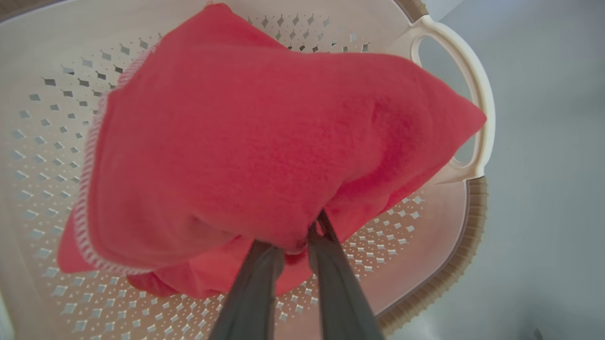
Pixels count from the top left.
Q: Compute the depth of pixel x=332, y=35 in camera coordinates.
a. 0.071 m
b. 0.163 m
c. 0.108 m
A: b
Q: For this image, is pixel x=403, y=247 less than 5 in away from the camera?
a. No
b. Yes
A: a
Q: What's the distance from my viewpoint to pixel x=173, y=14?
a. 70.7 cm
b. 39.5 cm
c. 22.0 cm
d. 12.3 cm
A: d
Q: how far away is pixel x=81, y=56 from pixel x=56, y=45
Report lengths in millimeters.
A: 12 mm
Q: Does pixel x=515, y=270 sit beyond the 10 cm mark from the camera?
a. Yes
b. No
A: a
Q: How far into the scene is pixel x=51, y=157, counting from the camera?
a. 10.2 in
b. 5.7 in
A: b
